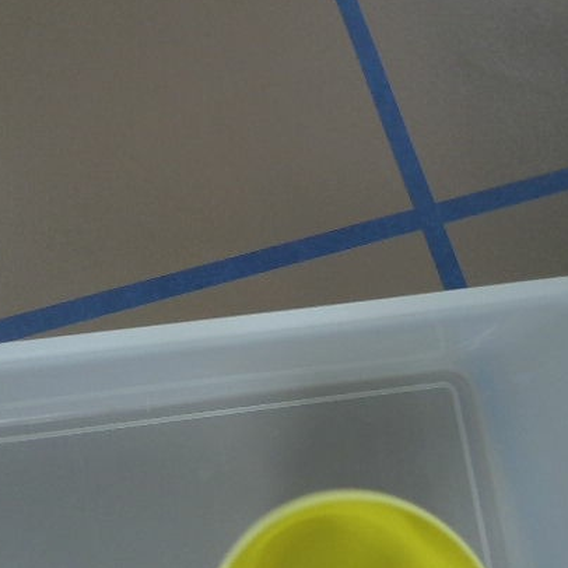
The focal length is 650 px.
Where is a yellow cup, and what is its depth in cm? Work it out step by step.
Location: (333, 547)
Edge pixels: (232, 548), (469, 548)
Size in pixels = 469 − 232 = 237 px
Actual size ≈ 8.1 cm
Distance = focal length × actual size ÷ size in pixels = 650 × 8.1 ÷ 237 = 22.2 cm
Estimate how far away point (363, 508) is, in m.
0.231
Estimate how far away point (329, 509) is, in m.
0.233
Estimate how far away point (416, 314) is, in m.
0.169
